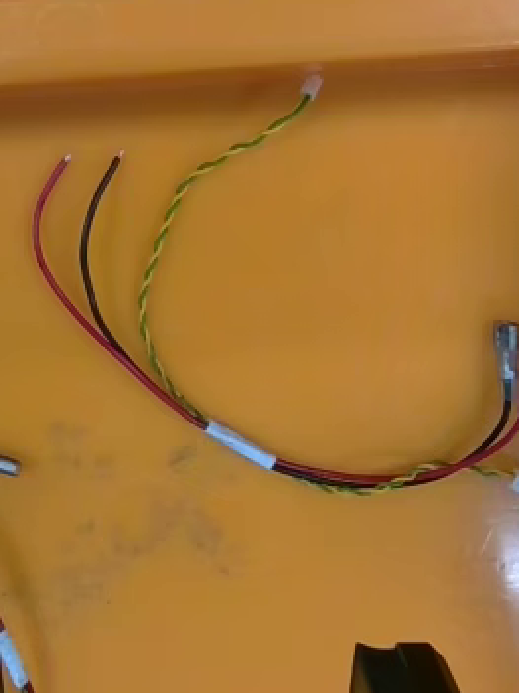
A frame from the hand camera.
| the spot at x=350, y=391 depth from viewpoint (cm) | 23.9 |
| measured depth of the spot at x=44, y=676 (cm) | 26.6 |
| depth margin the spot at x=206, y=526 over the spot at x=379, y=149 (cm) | 3.6 |
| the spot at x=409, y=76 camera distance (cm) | 20.9 |
